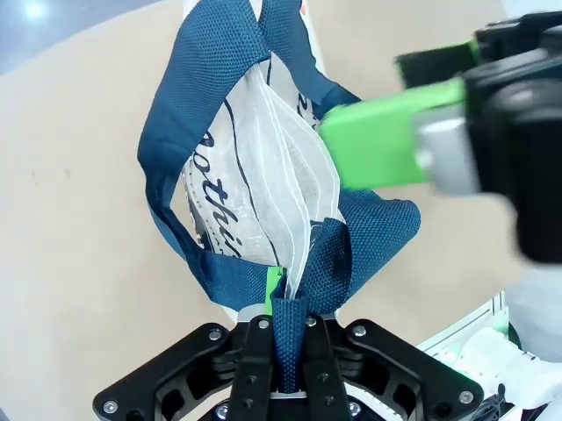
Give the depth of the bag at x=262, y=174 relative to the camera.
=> About 0.120 meters
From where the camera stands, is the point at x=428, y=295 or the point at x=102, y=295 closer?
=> The point at x=102, y=295
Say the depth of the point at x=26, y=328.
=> About 0.342 meters
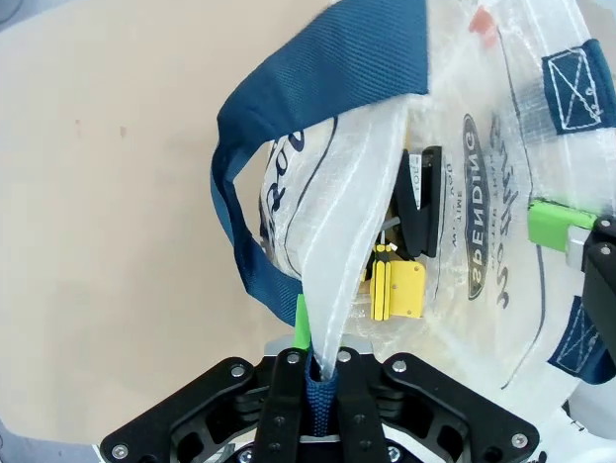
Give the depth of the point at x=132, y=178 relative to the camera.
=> About 0.352 meters
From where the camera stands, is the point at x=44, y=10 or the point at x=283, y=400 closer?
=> The point at x=283, y=400
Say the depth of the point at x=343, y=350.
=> About 0.116 meters
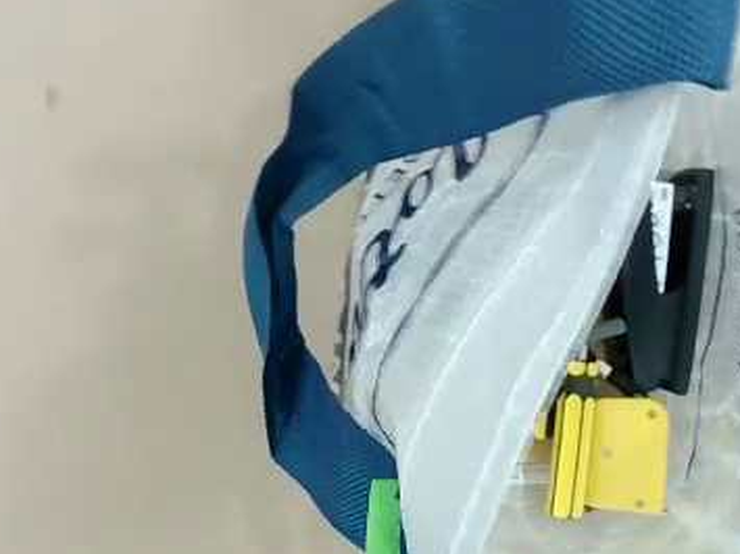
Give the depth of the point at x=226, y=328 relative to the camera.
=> About 0.377 meters
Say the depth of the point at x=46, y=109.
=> About 0.362 meters
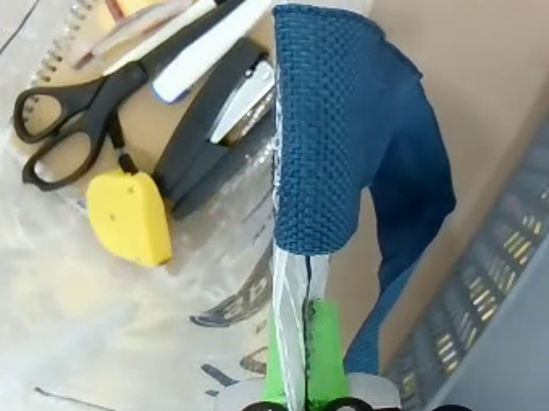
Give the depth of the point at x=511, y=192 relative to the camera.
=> About 0.348 meters
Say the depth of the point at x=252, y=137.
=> About 0.352 meters
